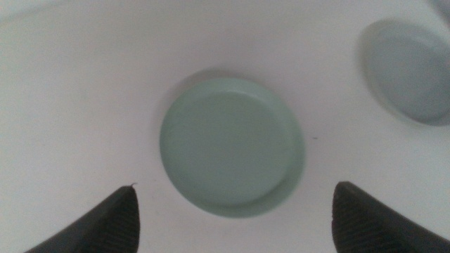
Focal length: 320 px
To be level with the mint bowl at pixel (232, 146), the gripper must still advance 27 centimetres.
